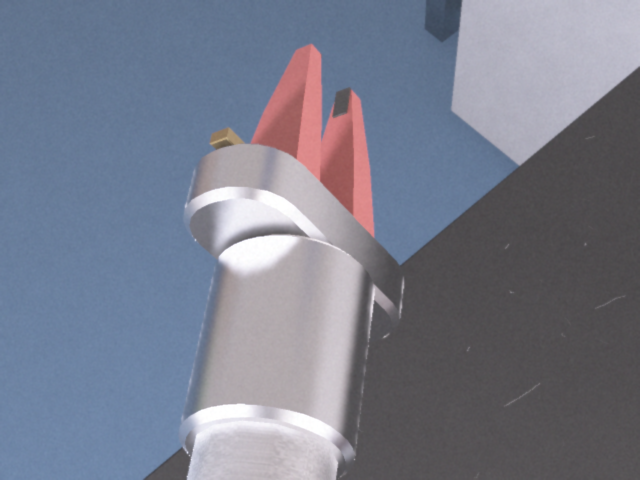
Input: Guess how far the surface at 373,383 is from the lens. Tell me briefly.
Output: Close to 75.8 cm.
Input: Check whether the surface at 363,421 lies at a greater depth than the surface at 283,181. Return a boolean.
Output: true
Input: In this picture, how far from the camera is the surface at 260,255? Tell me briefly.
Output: The camera is 44.3 cm from the surface at 260,255.
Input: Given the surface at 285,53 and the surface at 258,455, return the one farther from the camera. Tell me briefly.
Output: The surface at 285,53 is the farther one.
